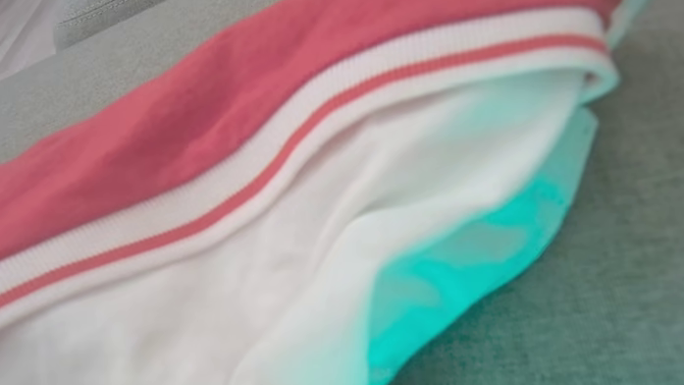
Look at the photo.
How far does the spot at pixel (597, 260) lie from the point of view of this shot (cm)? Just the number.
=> 8.7
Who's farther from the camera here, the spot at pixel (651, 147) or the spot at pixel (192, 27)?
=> spot at pixel (192, 27)
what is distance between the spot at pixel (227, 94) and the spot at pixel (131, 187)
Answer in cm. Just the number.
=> 3.2
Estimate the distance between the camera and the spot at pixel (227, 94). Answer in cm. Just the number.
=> 12.1
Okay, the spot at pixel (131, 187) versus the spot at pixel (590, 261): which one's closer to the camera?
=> spot at pixel (590, 261)
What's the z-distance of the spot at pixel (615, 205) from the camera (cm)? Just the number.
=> 9.3
